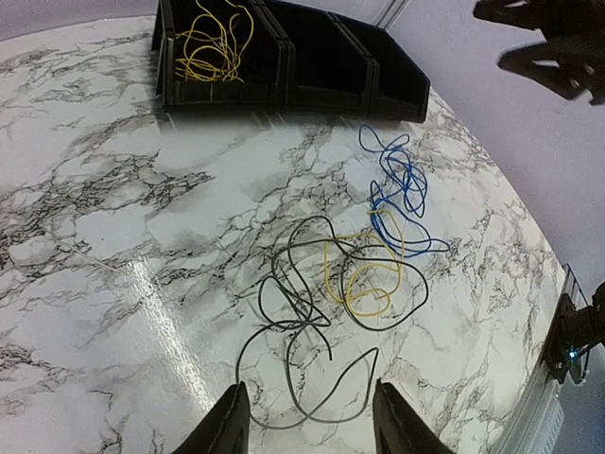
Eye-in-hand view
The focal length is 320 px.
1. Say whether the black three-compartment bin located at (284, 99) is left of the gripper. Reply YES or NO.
YES
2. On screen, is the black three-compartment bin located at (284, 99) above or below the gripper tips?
above
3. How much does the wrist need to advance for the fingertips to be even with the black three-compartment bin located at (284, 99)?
27.3 cm
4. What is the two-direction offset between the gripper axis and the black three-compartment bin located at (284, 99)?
2.7 cm to the left, 8.3 cm up
